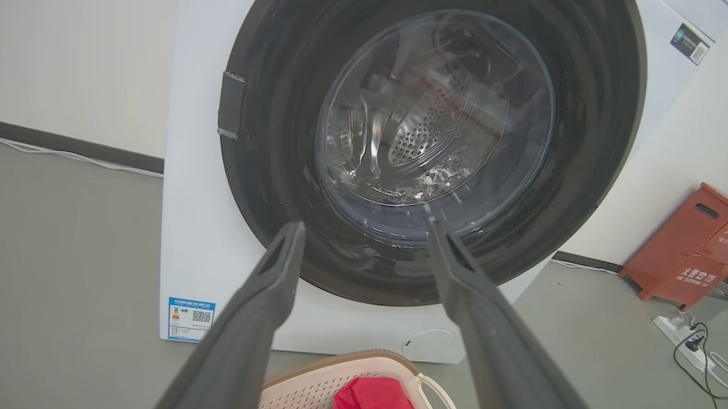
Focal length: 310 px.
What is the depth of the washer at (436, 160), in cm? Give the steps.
True size ≈ 55.5 cm
Edge pixels: (166, 152), (621, 166)
Size in the image = √((621 − 166)² + (166 − 152)²) = 455 px
Distance from the camera = focal length × true size / size in the image = 310 × 55.5 / 455 = 37.8 cm
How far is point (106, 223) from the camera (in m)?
0.681
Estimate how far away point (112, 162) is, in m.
0.860
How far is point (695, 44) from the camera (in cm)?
37.3
